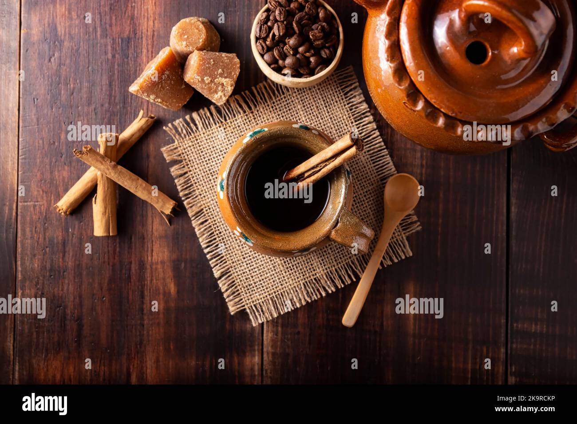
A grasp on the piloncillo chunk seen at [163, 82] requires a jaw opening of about 4.2 cm.
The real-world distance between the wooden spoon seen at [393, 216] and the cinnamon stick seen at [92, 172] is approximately 23.9 cm.
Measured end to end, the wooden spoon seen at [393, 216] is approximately 12.7 cm.
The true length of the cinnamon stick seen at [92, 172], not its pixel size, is 10.6 cm.
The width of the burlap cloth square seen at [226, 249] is 18.1 cm.
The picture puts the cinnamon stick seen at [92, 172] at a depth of 48.2 cm.
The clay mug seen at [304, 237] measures 9.2 cm across.
